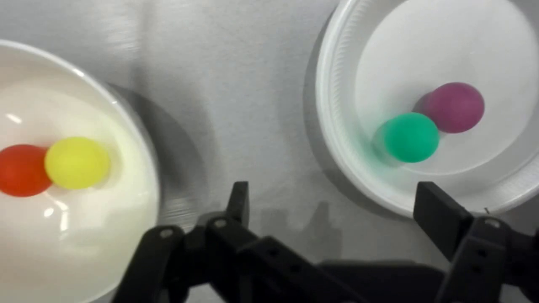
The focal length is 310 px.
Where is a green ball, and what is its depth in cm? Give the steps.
Position in the image: (412, 137)
Endpoints: (411, 112), (411, 162)
Span in pixels = 162 - 112 = 50 px
Actual span ~ 3.6 cm
Depth = focal length * actual span / span in pixels = 310 * 3.6 / 50 = 22.3 cm
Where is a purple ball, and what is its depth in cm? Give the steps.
Position in the image: (455, 107)
Endpoints: (434, 90), (476, 124)
Span in pixels = sqrt((476 - 434)**2 + (124 - 90)**2) = 54 px
Actual span ~ 3.7 cm
Depth = focal length * actual span / span in pixels = 310 * 3.7 / 54 = 21.2 cm
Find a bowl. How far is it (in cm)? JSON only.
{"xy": [96, 235], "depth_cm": 25.5}
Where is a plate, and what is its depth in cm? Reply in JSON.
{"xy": [391, 54], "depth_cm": 24.5}
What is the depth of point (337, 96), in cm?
23.7
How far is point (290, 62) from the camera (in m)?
0.25
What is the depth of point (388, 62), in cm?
24.6
